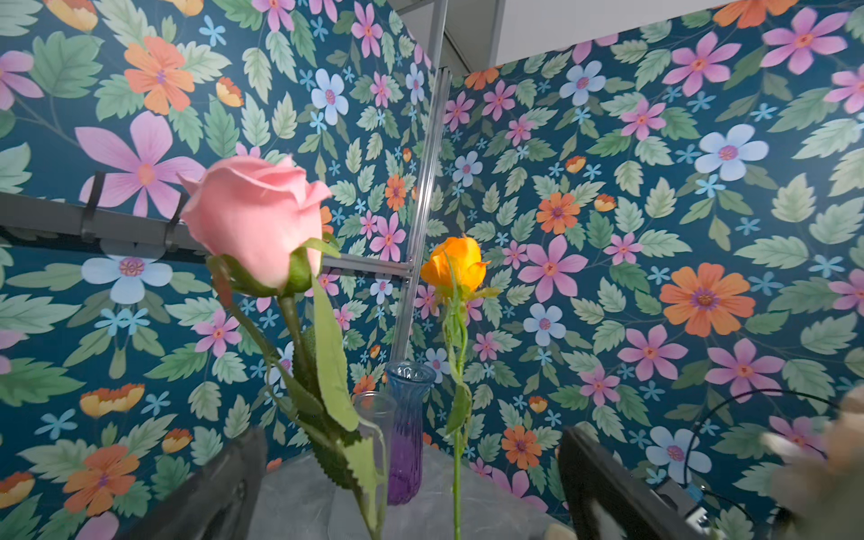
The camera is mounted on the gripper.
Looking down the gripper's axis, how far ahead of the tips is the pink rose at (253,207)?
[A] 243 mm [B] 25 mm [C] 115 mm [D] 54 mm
[D]
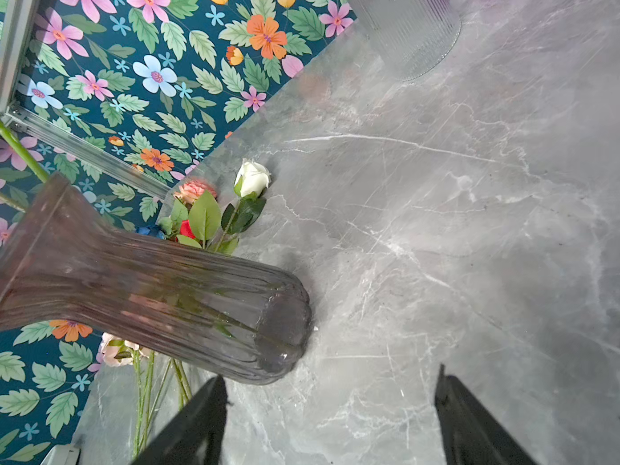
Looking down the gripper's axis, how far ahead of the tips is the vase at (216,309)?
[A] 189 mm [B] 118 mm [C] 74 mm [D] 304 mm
[B]
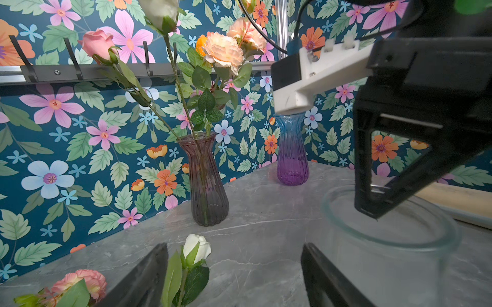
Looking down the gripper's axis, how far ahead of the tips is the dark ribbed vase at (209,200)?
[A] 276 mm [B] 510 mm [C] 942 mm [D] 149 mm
[A]
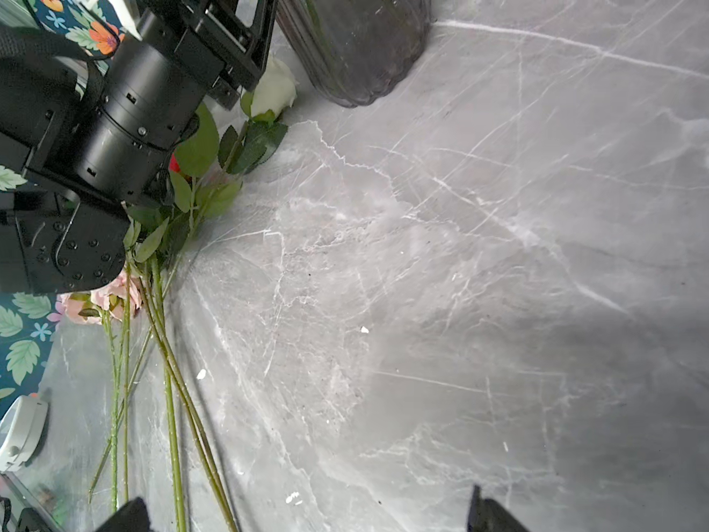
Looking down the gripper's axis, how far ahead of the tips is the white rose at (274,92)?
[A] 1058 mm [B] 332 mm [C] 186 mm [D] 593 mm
[B]
